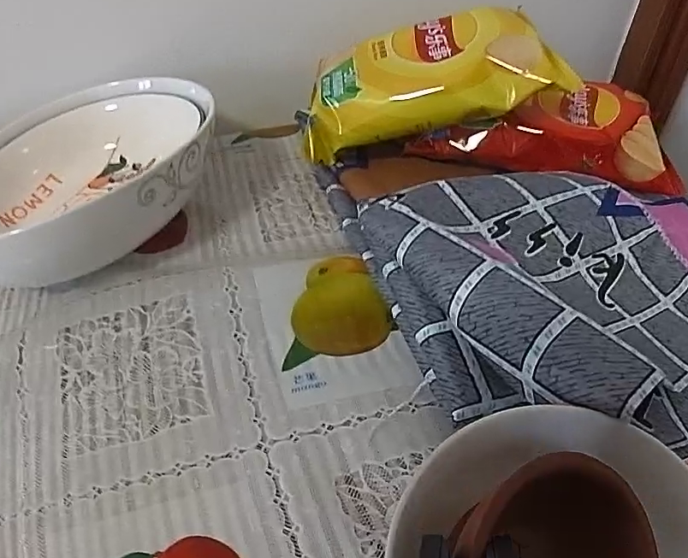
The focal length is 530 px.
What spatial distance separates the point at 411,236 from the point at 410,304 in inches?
1.29

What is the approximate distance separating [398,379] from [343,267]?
76 millimetres

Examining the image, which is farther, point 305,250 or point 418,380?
point 305,250

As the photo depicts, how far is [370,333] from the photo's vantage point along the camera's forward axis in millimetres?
273

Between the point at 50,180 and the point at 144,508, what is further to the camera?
the point at 50,180

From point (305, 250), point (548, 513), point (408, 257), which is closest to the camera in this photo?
point (548, 513)

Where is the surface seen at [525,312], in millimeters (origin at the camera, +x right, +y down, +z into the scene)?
(70, 12, 197)

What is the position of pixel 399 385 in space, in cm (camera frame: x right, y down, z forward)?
(2.6, 5.1, 24.7)

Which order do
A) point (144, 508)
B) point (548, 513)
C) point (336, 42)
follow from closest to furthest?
point (548, 513), point (144, 508), point (336, 42)

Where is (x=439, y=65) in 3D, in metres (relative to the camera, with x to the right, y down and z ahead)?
(0.056, -0.149, 0.338)

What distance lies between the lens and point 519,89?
0.319 m

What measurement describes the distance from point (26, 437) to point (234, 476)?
11.6 centimetres

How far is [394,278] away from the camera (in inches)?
10.28

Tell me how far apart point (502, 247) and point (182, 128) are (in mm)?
229

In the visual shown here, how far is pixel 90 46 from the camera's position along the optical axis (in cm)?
36.1

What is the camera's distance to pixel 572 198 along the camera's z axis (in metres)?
0.289

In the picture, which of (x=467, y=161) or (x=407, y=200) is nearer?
(x=407, y=200)

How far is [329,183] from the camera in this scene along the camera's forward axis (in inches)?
14.52

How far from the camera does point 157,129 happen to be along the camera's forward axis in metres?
0.366

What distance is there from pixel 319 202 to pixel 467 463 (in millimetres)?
235

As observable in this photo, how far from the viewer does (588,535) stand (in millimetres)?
119

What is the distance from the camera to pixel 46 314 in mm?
280

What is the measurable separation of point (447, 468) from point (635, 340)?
0.135 meters
